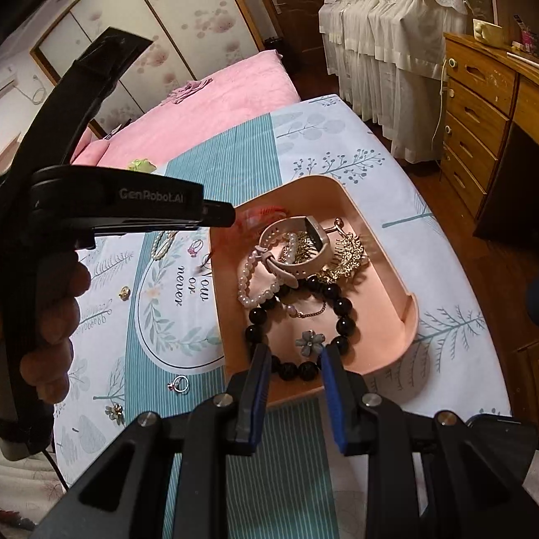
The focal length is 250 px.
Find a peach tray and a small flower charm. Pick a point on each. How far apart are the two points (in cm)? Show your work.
Peach tray: pixel (385, 313), depth: about 19.2 cm
Small flower charm: pixel (311, 341), depth: about 19.1 cm
Difference in the image plane: about 6.2 cm
Depth difference = 19.2 - 19.1 = 0.1 cm
Total distance = sqrt(difference in the image plane^2 + depth difference^2) = sqrt(6.2^2 + 0.1^2) = 6.2 cm
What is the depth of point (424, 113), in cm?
78.1
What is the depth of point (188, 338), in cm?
23.8
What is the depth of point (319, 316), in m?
0.21
